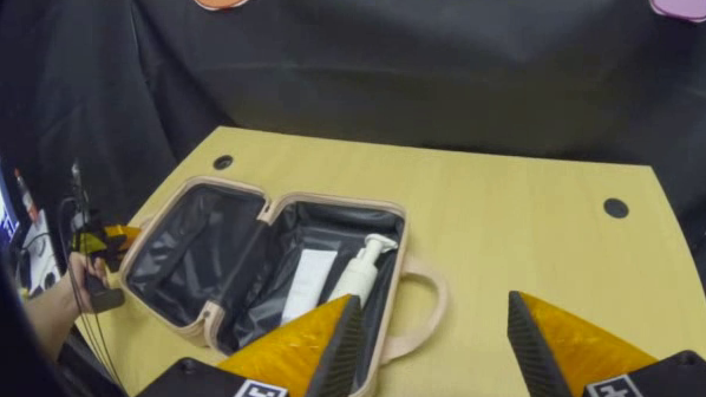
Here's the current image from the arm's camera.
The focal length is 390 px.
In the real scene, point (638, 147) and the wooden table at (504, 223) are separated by 36.6 cm, point to point.
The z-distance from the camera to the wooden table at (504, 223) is 59.1 cm.
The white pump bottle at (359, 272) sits 52.9 cm from the camera.
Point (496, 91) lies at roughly 63.6 cm from the camera.
